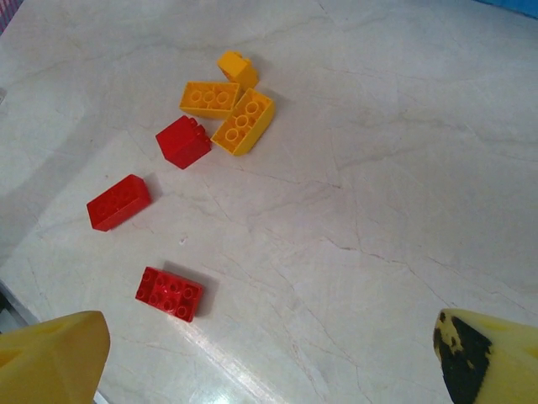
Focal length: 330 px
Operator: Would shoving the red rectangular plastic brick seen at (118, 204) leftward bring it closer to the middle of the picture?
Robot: no
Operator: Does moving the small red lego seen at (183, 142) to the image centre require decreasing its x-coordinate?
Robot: no
